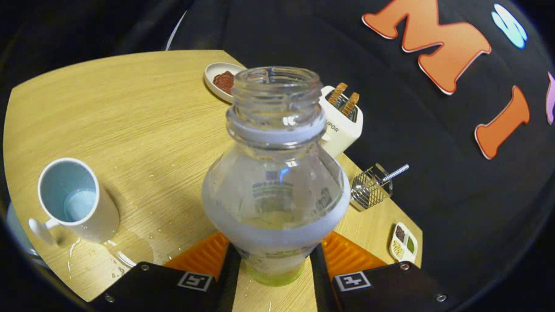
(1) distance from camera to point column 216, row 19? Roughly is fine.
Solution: Around 65 cm
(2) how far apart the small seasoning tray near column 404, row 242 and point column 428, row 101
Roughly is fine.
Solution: Around 46 cm
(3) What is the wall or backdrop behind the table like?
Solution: Black, with colourful letters on it.
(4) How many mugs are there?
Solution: There is one mug.
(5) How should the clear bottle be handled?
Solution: Grip it gently and keep it upright.
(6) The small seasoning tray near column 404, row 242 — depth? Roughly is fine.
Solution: Around 42 cm
